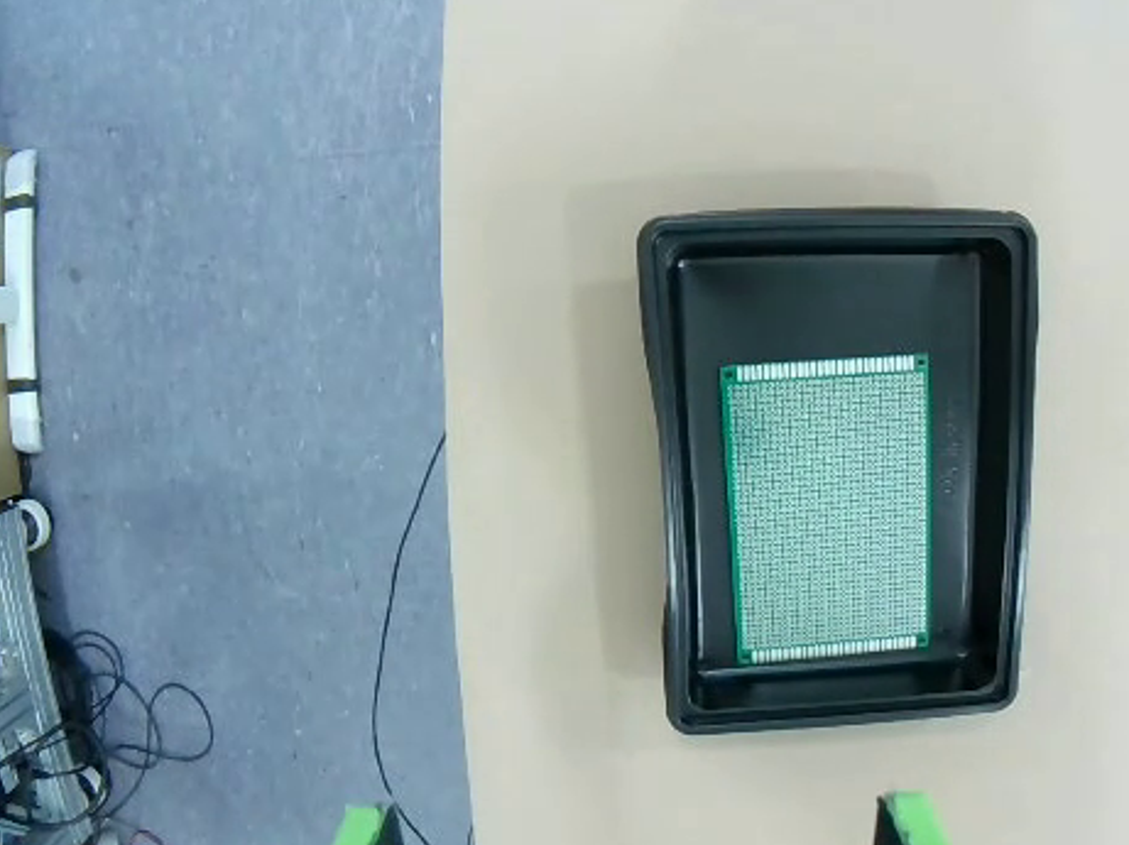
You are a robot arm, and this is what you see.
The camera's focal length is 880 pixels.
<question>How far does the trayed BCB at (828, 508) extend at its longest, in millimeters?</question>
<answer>Approx. 118 millimeters</answer>
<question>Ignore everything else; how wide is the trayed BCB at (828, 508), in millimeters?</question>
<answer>Approx. 78 millimeters</answer>
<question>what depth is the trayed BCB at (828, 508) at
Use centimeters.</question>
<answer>Approx. 33.3 centimeters</answer>
